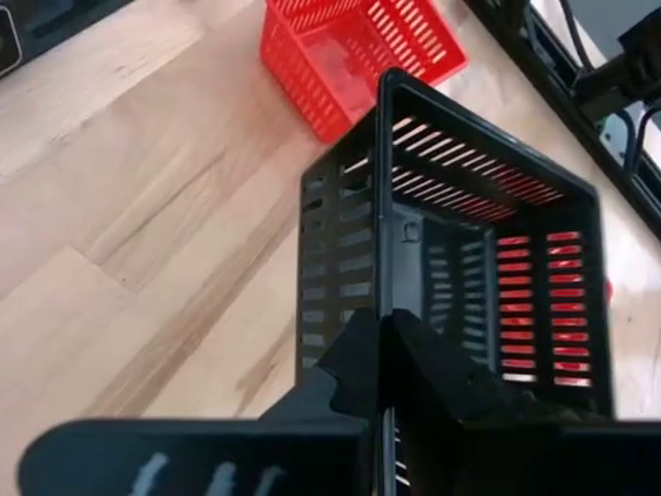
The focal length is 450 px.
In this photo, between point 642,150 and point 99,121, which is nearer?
point 99,121

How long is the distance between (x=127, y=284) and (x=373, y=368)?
0.725 ft

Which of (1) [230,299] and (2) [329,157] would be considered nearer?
(2) [329,157]

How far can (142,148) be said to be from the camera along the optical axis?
11.07 inches

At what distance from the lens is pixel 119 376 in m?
0.243

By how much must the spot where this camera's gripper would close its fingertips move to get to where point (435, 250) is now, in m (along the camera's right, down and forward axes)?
(0.034, -0.019, 0.086)

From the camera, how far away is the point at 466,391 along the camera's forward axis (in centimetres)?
6.5

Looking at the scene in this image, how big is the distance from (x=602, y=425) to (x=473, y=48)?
0.513 m

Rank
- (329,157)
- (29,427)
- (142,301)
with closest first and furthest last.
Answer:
(329,157)
(29,427)
(142,301)

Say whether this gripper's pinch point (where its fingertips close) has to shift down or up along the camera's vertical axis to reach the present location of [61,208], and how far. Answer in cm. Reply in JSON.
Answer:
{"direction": "up", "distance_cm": 4.1}

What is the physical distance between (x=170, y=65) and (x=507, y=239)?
24.5 cm

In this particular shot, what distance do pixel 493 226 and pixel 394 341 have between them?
0.148m

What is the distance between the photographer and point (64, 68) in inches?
10.66

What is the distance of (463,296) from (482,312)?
0.55 inches

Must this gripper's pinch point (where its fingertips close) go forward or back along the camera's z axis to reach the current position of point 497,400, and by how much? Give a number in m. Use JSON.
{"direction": "back", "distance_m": 0.047}

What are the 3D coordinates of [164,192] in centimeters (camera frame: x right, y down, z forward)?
(-10.4, -3.5, 28.1)

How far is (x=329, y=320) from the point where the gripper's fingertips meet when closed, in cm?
2.7

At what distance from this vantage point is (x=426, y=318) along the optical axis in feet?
0.602

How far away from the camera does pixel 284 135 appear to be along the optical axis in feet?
1.095

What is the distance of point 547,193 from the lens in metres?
0.193

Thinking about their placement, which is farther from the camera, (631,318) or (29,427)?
(631,318)

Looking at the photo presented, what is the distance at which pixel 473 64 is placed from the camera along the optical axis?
1.539ft

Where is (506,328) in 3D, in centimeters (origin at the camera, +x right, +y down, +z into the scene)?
(8.2, 3.8, 20.6)

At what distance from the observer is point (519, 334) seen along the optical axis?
7.96 inches

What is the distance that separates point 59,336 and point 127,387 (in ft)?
0.145

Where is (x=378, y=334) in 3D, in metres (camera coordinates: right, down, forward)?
(0.009, 0.017, 0.088)

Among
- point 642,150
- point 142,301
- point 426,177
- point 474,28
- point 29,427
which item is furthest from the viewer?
point 642,150
